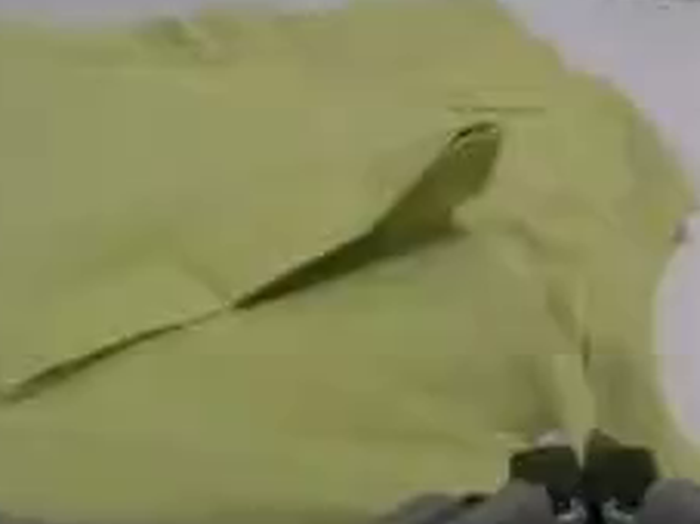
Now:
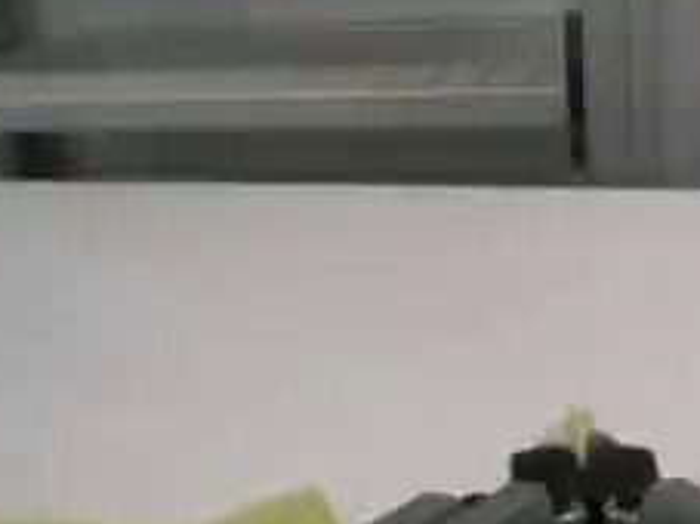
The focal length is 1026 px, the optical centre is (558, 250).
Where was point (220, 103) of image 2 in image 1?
out of view
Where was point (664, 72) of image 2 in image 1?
out of view
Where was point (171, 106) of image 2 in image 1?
out of view
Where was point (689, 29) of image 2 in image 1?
out of view
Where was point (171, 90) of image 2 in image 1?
out of view
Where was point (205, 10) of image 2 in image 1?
out of view
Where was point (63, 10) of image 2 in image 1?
out of view
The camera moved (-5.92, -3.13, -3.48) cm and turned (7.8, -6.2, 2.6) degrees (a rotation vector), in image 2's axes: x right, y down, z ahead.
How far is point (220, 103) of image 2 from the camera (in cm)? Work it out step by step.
Match in image 1: out of view, so can't triangulate
Estimated depth ~ 115.2 cm
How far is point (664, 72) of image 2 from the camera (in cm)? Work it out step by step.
Match in image 1: out of view, so can't triangulate
Estimated depth ~ 155.6 cm
